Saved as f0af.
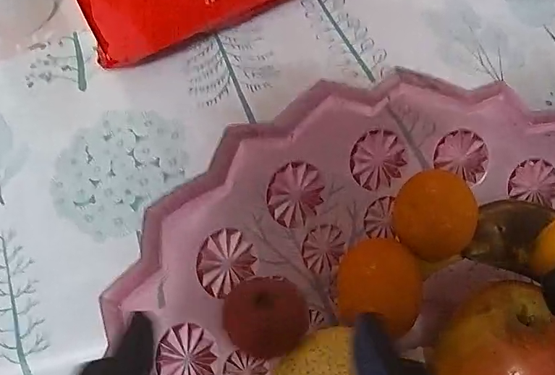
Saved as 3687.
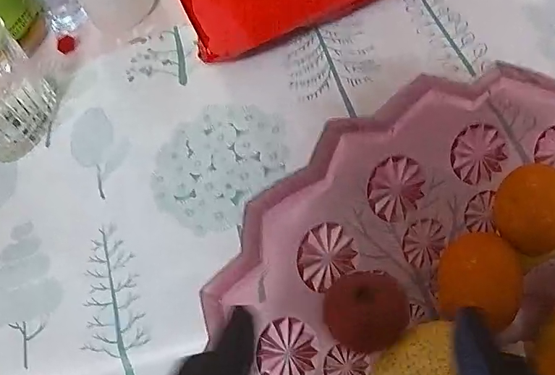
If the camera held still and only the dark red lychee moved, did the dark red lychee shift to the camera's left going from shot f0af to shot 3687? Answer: no
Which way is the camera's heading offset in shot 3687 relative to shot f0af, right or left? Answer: left
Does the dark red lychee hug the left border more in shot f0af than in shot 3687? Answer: yes
